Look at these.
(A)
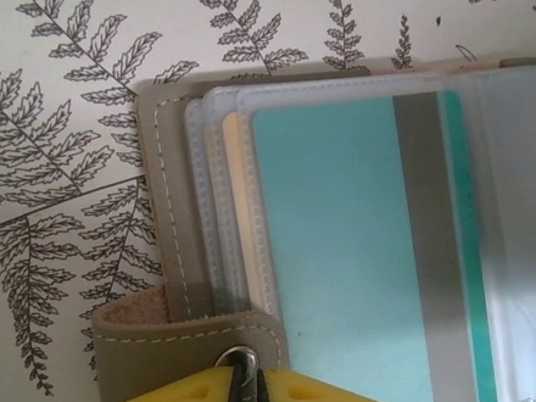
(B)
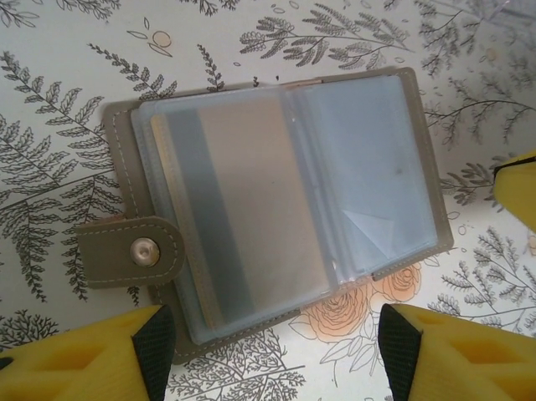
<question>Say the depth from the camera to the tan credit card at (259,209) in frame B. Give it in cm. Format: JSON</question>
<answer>{"estimate_cm": 13.4}</answer>
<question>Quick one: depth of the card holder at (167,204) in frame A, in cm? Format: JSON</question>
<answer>{"estimate_cm": 10.1}</answer>
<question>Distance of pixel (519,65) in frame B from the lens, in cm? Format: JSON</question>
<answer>{"estimate_cm": 23.6}</answer>
